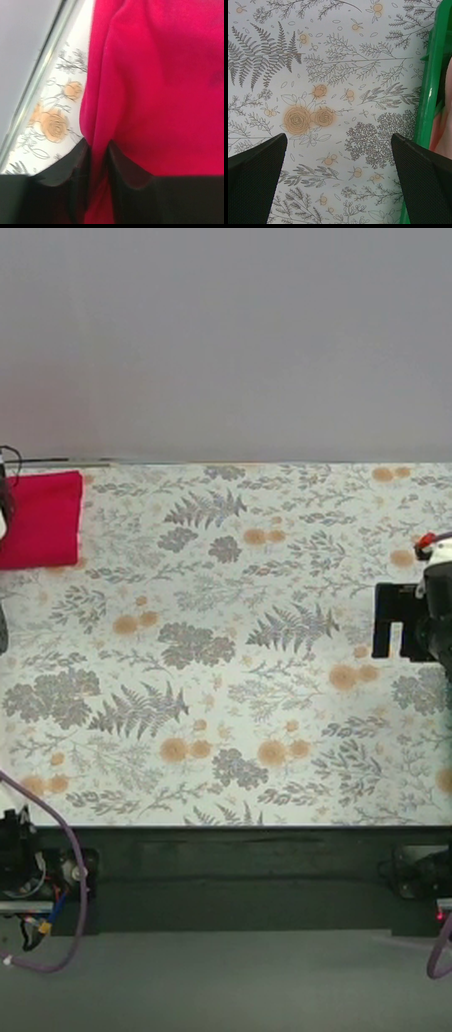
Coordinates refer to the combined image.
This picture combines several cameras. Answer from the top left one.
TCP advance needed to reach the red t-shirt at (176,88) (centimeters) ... 2.6
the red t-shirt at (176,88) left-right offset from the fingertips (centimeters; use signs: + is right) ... +5.8
